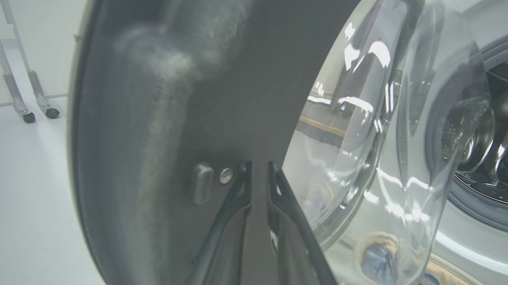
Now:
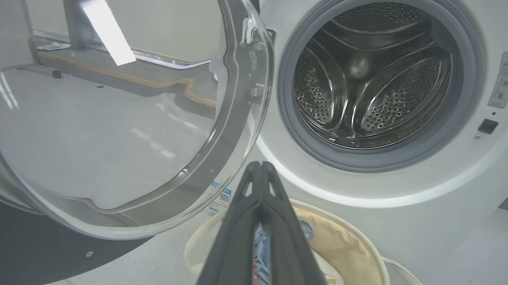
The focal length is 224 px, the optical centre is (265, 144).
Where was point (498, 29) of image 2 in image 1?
out of view
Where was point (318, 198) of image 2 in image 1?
[453, 253]
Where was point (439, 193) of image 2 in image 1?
out of view
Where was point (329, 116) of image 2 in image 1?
[464, 157]
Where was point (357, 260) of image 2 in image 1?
out of view
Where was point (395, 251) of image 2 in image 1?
out of view
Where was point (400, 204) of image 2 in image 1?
out of view
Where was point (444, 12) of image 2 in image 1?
out of view
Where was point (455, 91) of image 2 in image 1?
out of view
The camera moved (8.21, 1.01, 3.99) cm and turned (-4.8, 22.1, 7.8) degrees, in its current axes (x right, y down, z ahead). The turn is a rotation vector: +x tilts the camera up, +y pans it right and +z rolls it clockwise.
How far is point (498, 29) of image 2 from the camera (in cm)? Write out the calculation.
Same point in image 1: out of view, so can't triangulate
Estimated depth ≈ 29.0 cm
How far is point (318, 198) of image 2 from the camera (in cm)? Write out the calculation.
Same point in image 1: (453, 253)
Lens distortion: too large to triangulate
Estimated depth ≈ 50.4 cm
